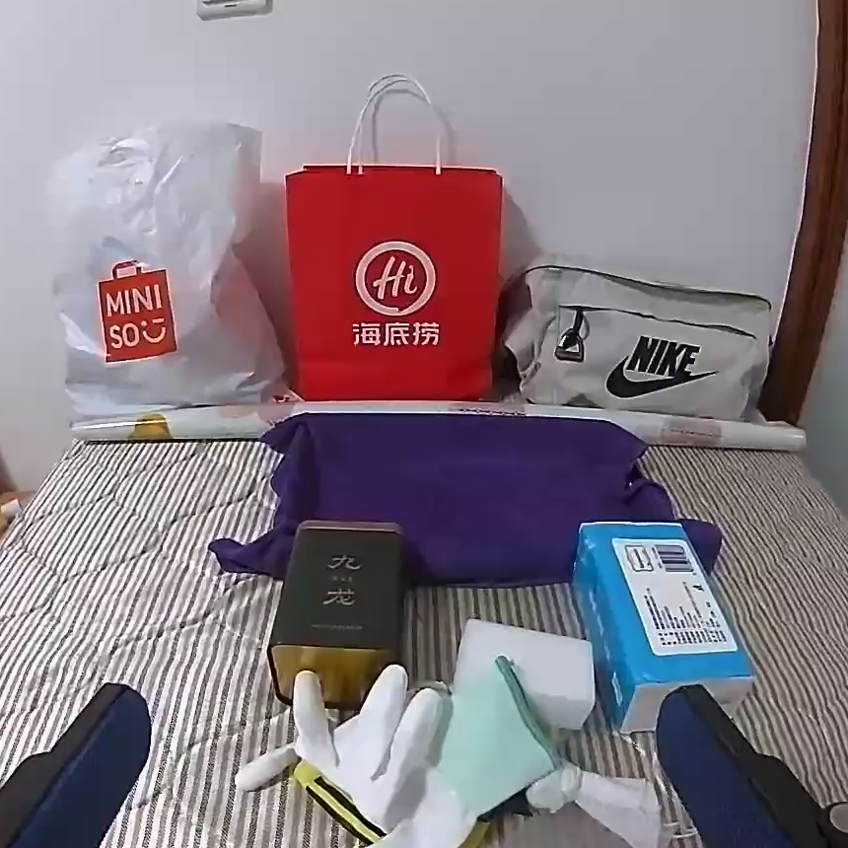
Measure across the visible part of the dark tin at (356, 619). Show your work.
Actual size ≈ 8.0 cm
Endpoints: (275, 611), (403, 624)
Size in the image = √((403 - 275)² + (624 - 611)²) = 129 px
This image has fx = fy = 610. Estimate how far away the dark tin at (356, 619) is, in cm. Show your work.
Depth = focal length × actual size / size in the image = 610 × 8.0 / 129 = 37.8 cm
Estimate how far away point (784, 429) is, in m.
0.663
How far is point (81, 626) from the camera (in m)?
0.426
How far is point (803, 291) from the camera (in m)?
0.714
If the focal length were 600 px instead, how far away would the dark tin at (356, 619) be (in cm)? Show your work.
Depth = focal length × actual size / size in the image = 600 × 8.0 / 129 = 37.2 cm
